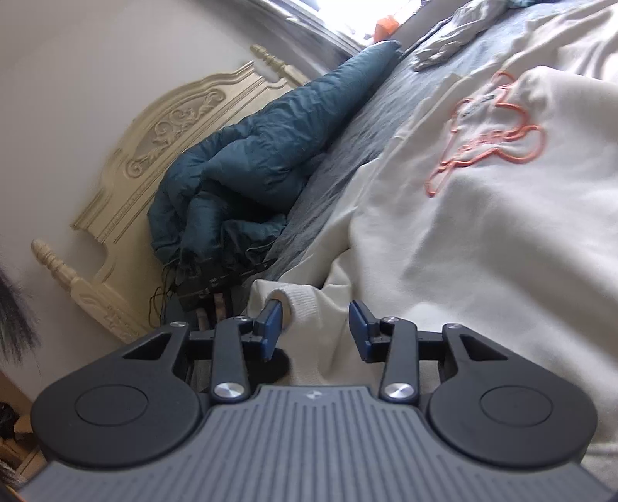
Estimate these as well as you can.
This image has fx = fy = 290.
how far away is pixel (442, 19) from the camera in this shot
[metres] roughly 1.397 m
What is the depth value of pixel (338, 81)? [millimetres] roughly 1042 mm
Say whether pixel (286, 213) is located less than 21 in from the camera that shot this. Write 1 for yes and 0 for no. 0
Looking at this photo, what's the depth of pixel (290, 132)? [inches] roughly 36.0 in
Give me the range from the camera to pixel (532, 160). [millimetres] roughly 157 mm
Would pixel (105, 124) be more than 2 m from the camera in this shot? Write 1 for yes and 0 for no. 0
